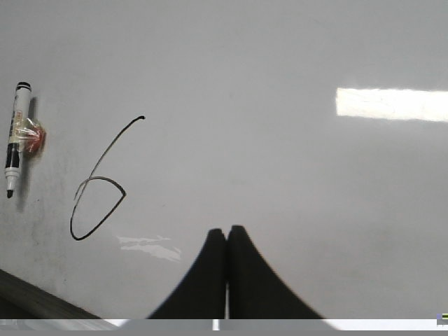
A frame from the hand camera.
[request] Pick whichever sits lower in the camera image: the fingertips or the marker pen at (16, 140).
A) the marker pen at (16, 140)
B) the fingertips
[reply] B
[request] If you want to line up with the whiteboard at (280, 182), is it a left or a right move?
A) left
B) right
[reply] B
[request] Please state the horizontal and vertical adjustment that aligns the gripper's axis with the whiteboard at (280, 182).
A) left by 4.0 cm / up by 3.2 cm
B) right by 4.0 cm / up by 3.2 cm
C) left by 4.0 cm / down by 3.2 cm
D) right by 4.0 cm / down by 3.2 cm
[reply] D
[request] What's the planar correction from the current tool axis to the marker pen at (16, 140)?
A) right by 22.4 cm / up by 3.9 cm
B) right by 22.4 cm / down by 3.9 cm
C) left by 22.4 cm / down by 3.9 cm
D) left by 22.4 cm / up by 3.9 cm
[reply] C
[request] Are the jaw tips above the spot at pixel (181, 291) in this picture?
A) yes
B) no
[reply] A
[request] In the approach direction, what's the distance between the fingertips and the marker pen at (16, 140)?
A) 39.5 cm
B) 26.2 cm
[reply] B
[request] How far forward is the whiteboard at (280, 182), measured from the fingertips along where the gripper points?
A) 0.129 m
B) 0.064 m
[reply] A
